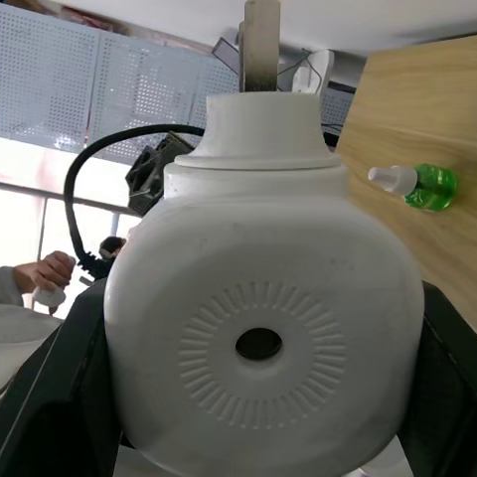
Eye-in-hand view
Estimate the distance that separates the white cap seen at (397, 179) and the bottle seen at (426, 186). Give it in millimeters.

That's roughly 30 millimeters.

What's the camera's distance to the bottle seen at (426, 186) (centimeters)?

Around 38.9 centimeters.

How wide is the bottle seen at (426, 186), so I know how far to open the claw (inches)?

Probably around 1.6 inches.

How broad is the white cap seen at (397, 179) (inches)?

Probably around 1.0 inches.

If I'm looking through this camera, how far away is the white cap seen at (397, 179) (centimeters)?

It's about 39.0 centimeters away.

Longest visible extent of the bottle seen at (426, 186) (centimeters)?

Probably 7.1 centimeters.

